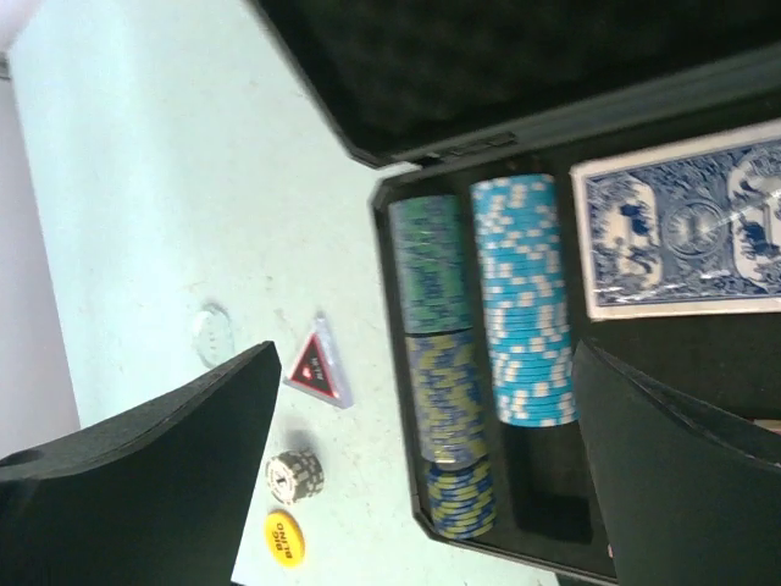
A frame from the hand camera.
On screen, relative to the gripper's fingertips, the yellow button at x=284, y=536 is lower.
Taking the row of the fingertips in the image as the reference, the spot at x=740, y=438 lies below it.
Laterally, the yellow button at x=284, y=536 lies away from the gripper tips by 12.9 cm left.
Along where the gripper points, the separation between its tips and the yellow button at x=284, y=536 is 4.5 cm.
